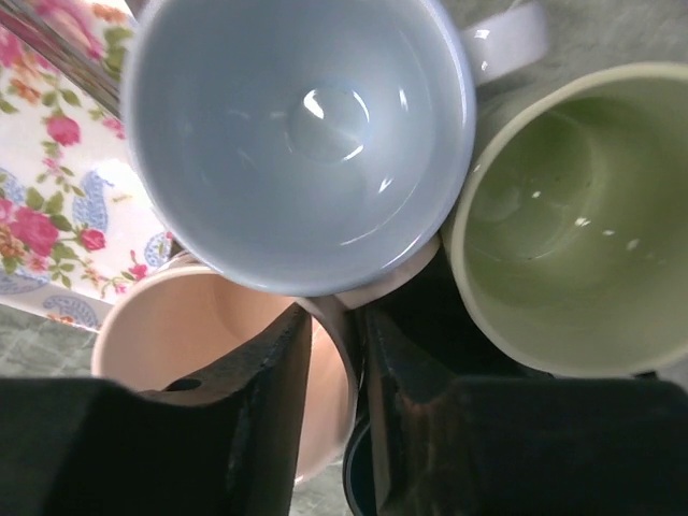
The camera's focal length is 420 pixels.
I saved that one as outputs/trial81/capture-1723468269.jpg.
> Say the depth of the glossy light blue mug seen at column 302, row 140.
Looks like 14.1 cm.
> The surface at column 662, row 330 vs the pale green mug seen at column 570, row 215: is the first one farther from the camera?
no
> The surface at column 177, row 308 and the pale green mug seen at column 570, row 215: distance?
My estimate is 17.7 cm.
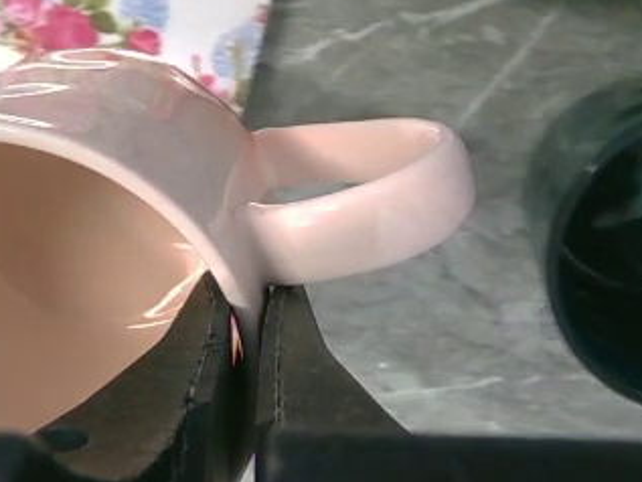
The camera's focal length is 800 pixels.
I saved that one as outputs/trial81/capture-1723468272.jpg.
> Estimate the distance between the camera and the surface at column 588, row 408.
Depth: 32.3 cm.
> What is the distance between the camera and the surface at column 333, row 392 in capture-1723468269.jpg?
About 15.4 cm.
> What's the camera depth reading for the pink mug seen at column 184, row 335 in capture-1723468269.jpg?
Estimated at 17.9 cm.
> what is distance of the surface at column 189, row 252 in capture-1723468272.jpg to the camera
Depth: 18.3 cm.
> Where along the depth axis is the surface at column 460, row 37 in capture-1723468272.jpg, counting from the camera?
28.6 cm or so.
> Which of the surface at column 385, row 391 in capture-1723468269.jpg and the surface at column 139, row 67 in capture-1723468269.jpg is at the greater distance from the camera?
The surface at column 139, row 67 in capture-1723468269.jpg is more distant.
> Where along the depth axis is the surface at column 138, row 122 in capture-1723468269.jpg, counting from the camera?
10.4 cm from the camera.
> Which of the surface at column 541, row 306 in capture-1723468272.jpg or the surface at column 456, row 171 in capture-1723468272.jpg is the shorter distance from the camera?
It's the surface at column 456, row 171 in capture-1723468272.jpg.
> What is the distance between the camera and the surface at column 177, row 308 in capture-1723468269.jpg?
I'd estimate 17.2 cm.
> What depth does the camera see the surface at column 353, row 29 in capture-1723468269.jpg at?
Estimated at 11.0 cm.
